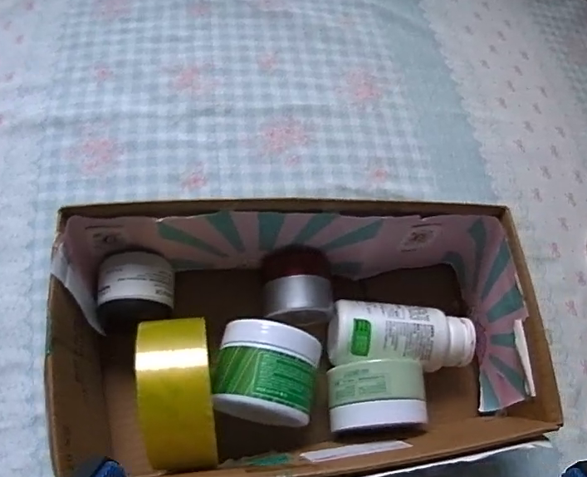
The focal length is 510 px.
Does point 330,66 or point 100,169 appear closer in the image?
point 100,169

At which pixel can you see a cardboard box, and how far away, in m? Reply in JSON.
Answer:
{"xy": [520, 274], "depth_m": 0.335}

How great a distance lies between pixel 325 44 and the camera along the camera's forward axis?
20.79 inches

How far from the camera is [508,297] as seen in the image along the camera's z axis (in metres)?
0.347

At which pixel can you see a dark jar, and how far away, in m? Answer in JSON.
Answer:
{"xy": [134, 291], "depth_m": 0.329}

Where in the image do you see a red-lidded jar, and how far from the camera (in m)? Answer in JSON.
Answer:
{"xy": [297, 287], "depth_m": 0.355}

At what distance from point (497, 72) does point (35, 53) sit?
1.708 ft

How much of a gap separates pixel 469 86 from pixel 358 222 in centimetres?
29.2

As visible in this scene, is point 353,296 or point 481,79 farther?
point 481,79

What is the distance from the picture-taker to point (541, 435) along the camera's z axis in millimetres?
288

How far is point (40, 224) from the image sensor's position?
396 mm

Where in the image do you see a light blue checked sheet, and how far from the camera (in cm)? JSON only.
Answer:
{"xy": [262, 100], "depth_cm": 48.1}

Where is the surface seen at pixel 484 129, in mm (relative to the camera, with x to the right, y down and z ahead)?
(199, -121, 511)

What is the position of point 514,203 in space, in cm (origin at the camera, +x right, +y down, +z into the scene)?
(21.7, -4.0, 47.6)

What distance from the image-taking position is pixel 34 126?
43.7 centimetres

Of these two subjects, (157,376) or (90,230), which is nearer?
(157,376)

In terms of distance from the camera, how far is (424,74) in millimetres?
532

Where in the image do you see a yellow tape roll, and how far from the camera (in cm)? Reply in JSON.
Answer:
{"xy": [175, 395], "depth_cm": 27.0}

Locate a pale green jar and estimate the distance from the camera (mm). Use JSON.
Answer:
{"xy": [376, 396], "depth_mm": 314}

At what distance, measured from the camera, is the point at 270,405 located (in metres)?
0.299

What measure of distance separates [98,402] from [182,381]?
0.301ft

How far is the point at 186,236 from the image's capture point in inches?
13.42

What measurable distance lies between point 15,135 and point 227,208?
0.261 meters
